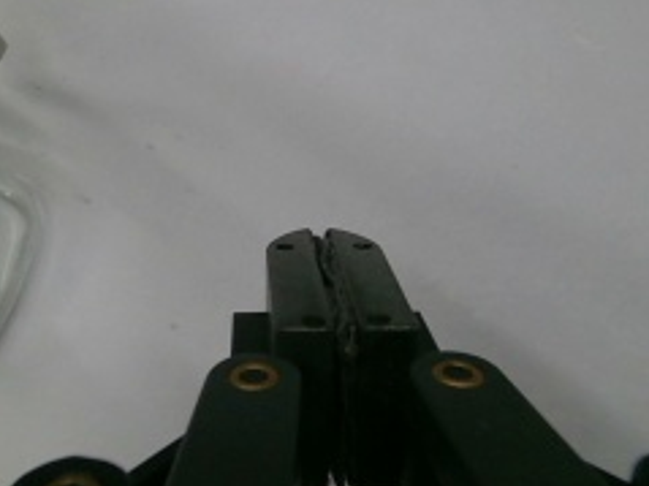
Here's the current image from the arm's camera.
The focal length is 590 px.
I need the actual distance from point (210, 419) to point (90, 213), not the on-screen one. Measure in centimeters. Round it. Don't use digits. fourteen centimetres
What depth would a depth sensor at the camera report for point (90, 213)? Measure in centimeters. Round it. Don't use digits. nineteen centimetres
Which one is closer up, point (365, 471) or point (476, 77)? point (365, 471)
